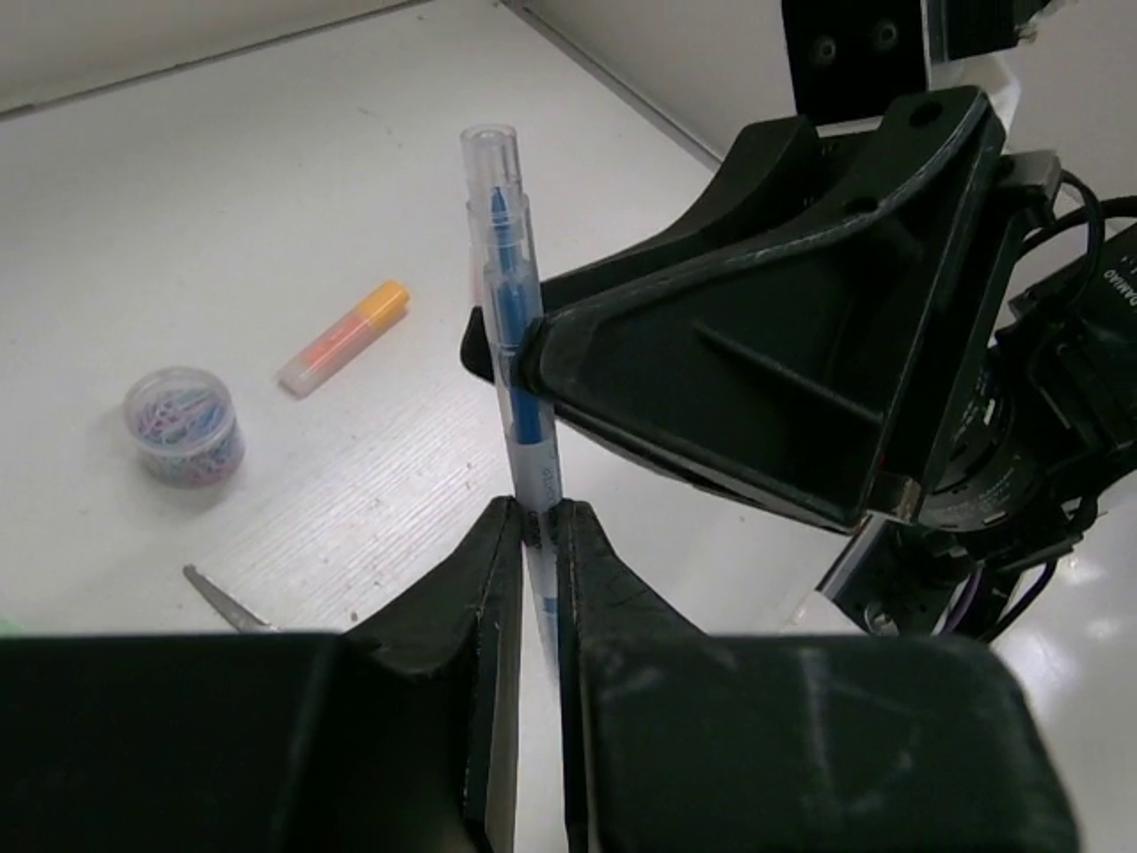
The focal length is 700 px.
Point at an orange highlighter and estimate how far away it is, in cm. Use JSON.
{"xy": [352, 333], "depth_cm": 50.7}
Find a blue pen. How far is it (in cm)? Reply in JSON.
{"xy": [500, 205], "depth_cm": 11.8}
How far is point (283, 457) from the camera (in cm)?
46.1
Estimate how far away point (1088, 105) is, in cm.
57.0
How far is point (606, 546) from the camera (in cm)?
11.3
